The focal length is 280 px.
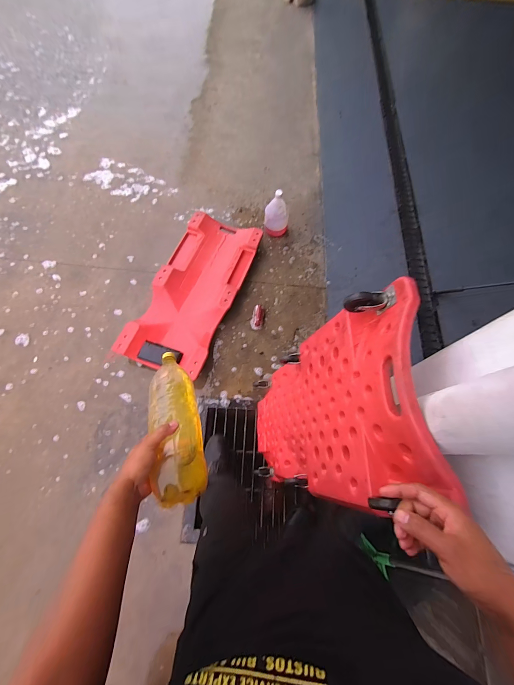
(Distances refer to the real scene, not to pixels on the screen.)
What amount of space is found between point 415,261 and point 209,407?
1575 millimetres

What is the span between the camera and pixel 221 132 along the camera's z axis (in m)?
2.262

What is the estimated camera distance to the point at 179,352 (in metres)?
1.486

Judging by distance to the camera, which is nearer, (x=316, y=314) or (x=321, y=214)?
(x=316, y=314)

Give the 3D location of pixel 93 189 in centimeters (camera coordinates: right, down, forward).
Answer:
(-115.6, -108.0, 200.5)

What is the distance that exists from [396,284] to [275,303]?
1.102 m

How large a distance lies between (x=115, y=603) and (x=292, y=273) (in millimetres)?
1655

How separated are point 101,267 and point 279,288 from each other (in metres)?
1.122

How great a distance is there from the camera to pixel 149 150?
7.016ft

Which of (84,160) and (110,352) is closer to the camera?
(110,352)

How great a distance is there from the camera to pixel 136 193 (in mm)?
2000

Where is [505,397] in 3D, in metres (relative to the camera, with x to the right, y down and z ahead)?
(0.288, 0.064, 0.329)

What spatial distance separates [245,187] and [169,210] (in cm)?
56.1

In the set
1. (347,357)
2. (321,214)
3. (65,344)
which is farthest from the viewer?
(321,214)

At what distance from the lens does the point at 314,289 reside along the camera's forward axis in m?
1.708

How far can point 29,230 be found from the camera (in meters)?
1.871

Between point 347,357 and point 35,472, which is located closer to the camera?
point 347,357

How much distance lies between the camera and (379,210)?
180.2 centimetres

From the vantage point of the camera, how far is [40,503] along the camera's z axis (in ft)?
4.231

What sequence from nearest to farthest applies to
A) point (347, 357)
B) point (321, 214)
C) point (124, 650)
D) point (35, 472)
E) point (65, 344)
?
point (347, 357) → point (124, 650) → point (35, 472) → point (65, 344) → point (321, 214)

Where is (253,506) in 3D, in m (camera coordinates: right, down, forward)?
(-0.018, 0.751, 1.299)

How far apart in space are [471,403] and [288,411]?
0.678 metres

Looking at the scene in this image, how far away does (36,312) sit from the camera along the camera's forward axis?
1.644 meters
